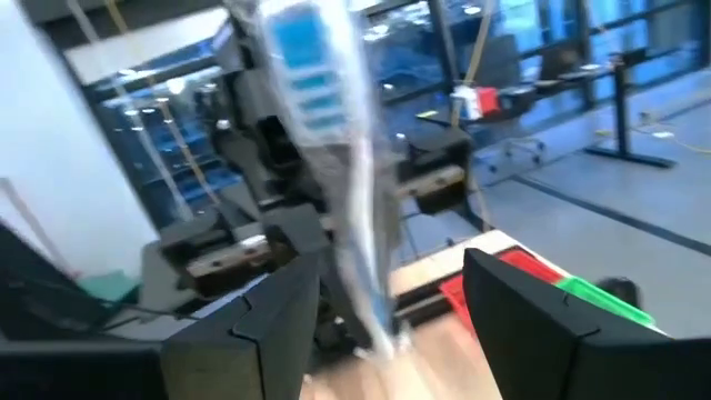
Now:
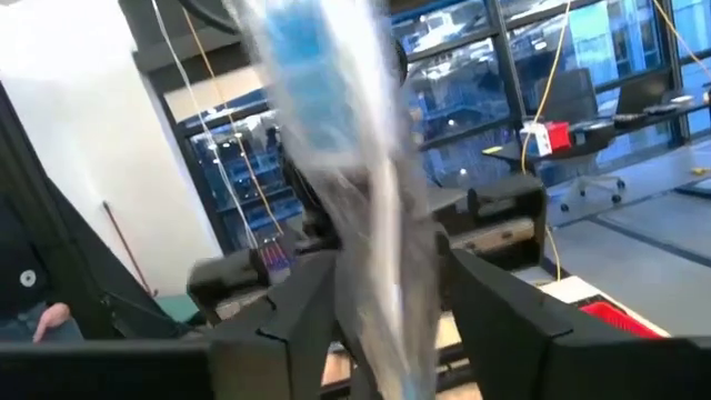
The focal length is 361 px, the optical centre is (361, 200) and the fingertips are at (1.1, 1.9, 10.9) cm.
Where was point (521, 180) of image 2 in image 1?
[452, 134]
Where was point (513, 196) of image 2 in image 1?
[445, 147]
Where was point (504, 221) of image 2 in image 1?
[438, 169]
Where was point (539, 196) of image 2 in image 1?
[466, 147]
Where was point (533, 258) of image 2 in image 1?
[458, 199]
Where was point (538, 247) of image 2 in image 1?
[464, 192]
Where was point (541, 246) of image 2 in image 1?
[467, 194]
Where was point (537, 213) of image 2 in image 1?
[465, 163]
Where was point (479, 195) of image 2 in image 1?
[416, 147]
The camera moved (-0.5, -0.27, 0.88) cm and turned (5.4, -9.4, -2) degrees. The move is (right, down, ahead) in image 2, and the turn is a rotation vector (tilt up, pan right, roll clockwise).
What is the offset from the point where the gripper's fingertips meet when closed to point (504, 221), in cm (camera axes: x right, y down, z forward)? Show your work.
In image 1: (438, 169)
Lens distortion: too large to triangulate
Depth by eye ≈ 19.2 cm
Right of the camera = (x - centre x) × depth / focal length = (504 - 361) × 19.2 / 361 = 7.6 cm
Down from the camera = (y - centre y) × depth / focal length = (221 - 200) × 19.2 / 361 = 1.1 cm
Offset = (right, down, depth) - fingertips = (7.6, 1.1, 19.2) - (1.1, 1.9, 10.9) = (6.5, -0.8, 8.3) cm
Between the fingers? no
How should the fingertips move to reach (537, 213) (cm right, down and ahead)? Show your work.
In image 1: (465, 163)
Lens distortion: small, but the parallax is too slight for a reliable depth
Depth by eye ≈ 18.6 cm
Right of the camera = (x - centre x) × depth / focal length = (537 - 361) × 18.6 / 361 = 9.1 cm
Down from the camera = (y - centre y) × depth / focal length = (213 - 200) × 18.6 / 361 = 0.7 cm
Offset = (right, down, depth) - fingertips = (9.1, 0.7, 18.6) - (1.1, 1.9, 10.9) = (8.0, -1.2, 7.7) cm
Between the fingers? no
